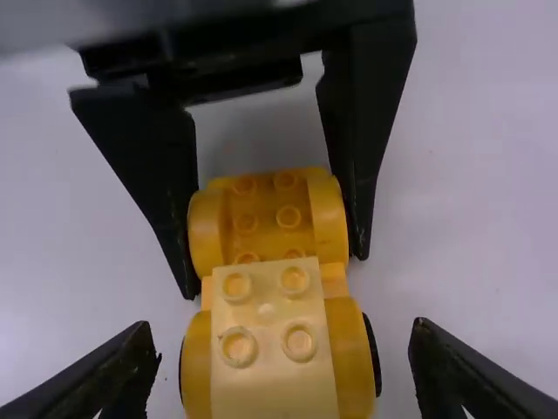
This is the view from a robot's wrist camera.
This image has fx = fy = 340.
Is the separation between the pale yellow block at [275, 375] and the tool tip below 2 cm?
Yes.
